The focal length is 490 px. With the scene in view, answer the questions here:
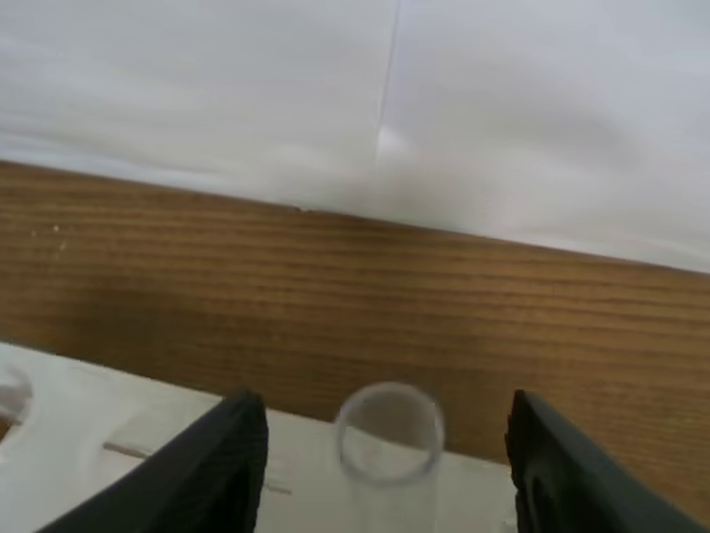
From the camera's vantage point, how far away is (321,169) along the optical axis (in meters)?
0.25

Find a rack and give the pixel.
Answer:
[48,443]

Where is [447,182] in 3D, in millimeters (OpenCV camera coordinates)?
(47, -43, 245)

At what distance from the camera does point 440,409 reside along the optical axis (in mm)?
212

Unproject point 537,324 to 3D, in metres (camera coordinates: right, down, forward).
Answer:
(0.092, 0.029, 0.239)

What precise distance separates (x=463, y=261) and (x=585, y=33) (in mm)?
121

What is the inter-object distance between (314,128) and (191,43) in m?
0.06

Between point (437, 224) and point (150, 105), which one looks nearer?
point (150, 105)

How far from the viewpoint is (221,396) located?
0.21 metres

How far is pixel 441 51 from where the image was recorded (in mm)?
189

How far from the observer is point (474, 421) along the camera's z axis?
0.688ft

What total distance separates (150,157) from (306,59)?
11.2 cm

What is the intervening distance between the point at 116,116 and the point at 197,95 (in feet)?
0.16

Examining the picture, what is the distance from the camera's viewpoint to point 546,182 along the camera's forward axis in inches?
9.25

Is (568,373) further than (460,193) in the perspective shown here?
No

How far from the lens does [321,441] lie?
19.9 cm

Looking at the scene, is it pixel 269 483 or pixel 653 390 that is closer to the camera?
pixel 269 483

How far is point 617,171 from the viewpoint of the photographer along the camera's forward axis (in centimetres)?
22.2
